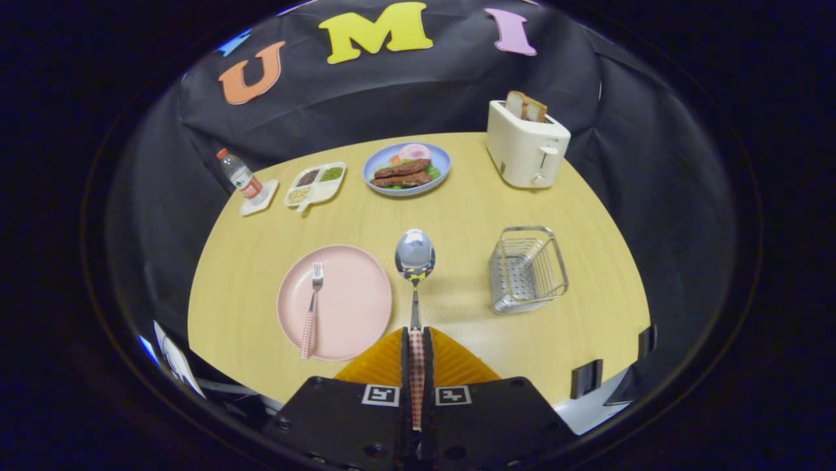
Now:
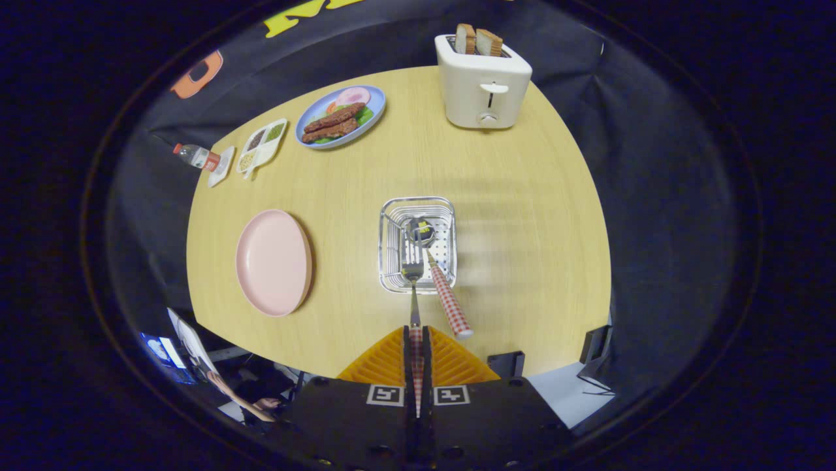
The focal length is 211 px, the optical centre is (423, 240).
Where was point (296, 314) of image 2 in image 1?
hidden
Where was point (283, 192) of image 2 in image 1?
[347, 232]
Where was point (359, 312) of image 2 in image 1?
hidden
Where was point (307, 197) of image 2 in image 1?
[379, 238]
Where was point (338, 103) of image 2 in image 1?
[401, 156]
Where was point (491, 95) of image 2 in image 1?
[544, 157]
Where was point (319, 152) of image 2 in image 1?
[388, 199]
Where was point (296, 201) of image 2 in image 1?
[365, 242]
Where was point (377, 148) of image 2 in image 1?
[448, 201]
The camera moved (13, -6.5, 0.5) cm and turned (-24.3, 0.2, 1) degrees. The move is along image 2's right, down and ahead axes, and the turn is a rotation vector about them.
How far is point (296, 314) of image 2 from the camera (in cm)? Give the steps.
Match in image 1: hidden, so can't triangulate
Depth ≈ 30.2 cm
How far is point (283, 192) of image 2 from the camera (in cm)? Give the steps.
Match in image 1: (347, 232)
Lens distortion: too large to triangulate
Depth ≈ 34.1 cm
